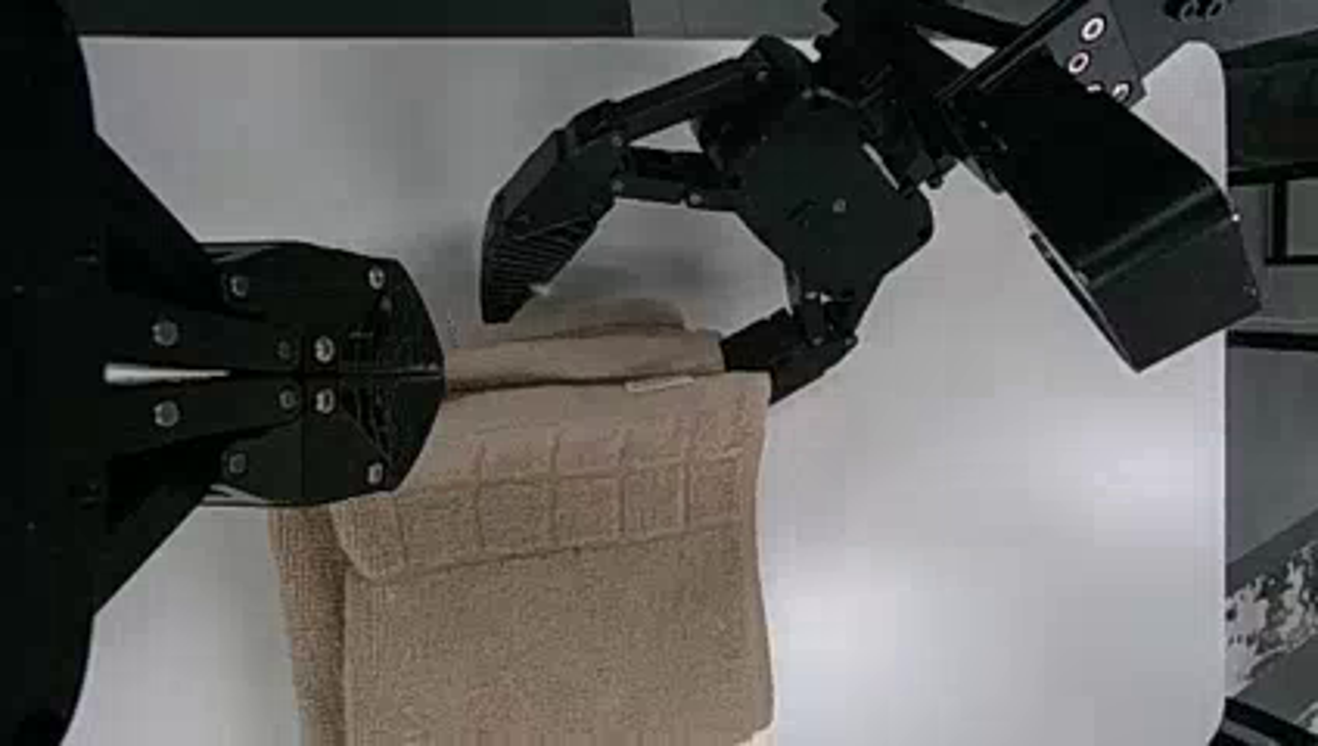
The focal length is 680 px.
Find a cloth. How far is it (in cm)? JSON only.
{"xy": [523, 607], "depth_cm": 26.3}
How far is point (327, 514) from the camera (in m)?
0.230
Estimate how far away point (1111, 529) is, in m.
0.497
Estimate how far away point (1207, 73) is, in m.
0.497
